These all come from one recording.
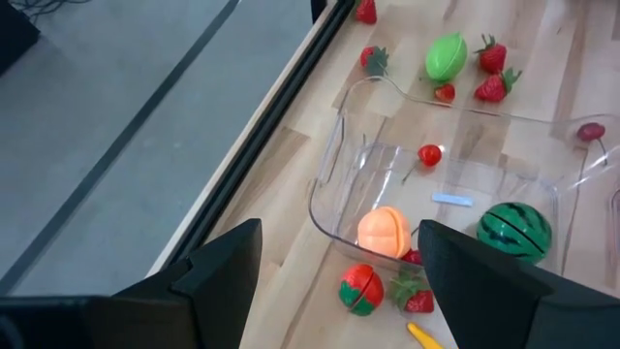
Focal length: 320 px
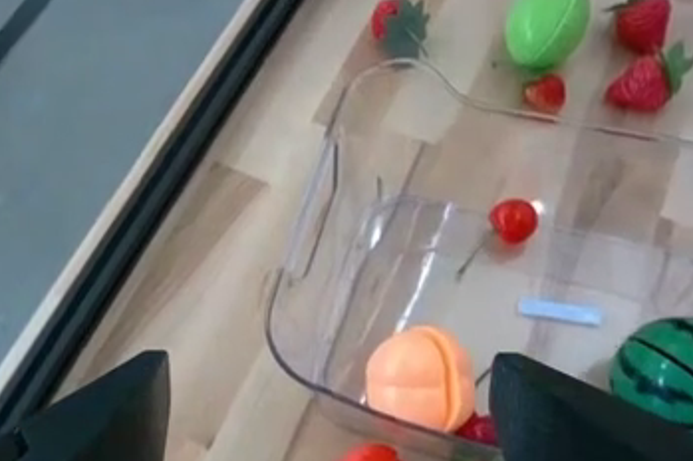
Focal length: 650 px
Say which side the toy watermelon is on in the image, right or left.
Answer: right
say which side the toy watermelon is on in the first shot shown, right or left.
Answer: right
